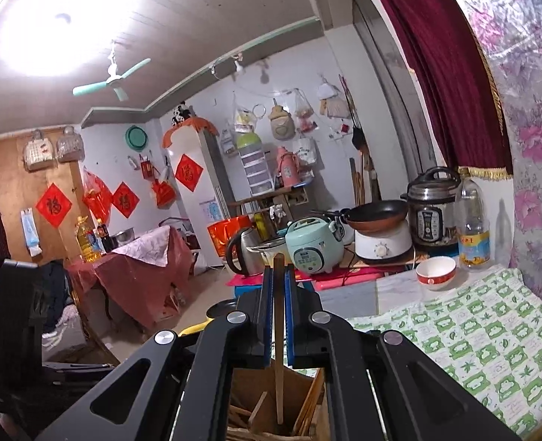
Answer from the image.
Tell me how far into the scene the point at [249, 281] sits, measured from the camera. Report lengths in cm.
105.6 centimeters, roughly.
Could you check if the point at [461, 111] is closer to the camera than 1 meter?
yes
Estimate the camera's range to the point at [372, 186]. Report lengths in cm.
Maybe 208.0 centimeters.
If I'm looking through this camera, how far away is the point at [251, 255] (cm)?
I'd estimate 107.5 centimeters.
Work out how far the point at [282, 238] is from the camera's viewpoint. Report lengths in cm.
Somewhere near 98.8 centimeters.
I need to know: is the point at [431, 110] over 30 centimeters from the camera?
yes
